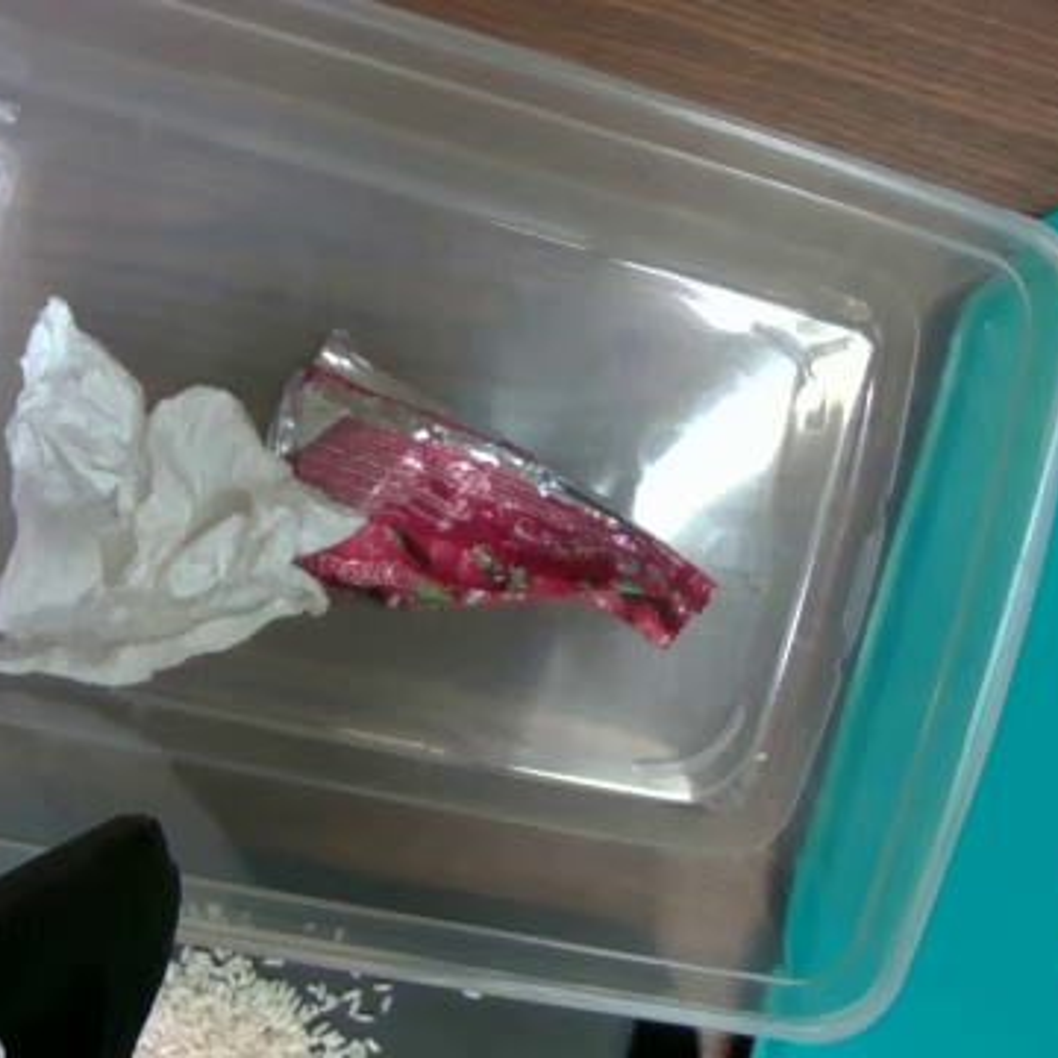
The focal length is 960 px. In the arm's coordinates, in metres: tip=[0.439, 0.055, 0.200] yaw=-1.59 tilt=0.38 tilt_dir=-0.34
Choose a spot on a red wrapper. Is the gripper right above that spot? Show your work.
Red wrapper: pixel (486, 533)
Going straight down, the gripper lands at: (552, 596)
Offset right in the image ≈ -0.018 m
Offset up in the image ≈ 0.018 m
Image right, in the arm's axes = (cos(yaw), sin(yaw)) = (cos(-1.59), sin(-1.59)) = (-0.019, -1.000)
Image up, in the arm's axes = (-sin(yaw), cos(yaw)) = (1.000, -0.019)
Move = offset right × image right + offset up × image up = -0.018 × (-0.019, -1.000) + 0.018 × (1.000, -0.019) = (0.018, 0.018) m
New position = tip + move = (0.439, 0.055) + (0.018, 0.018) = (0.457, 0.073) m
Length of the move = √(0.018² + 0.018²) = 0.025 m
Lined up (within 0.02 m)? 0.025 ≥ 0.02, so no
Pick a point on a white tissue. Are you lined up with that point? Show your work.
White tissue: pixel (171, 515)
Going straight down, the gripper lands at: (552, 596)
Offset right in the image ≈ -0.096 m
Offset up in the image ≈ 0.023 m
Image right, in the arm's axes = (cos(yaw), sin(yaw)) = (cos(-1.59), sin(-1.59)) = (-0.019, -1.000)
Image up, in the arm's axes = (-sin(yaw), cos(yaw)) = (1.000, -0.019)
Move = offset right × image right + offset up × image up = -0.096 × (-0.019, -1.000) + 0.023 × (1.000, -0.019) = (0.025, 0.096) m
New position = tip + move = (0.439, 0.055) + (0.025, 0.096) = (0.464, 0.151) m
Length of the move = √(0.025² + 0.096²) = 0.099 m
Lined up (within 0.02 m)? 0.099 ≥ 0.02, so no
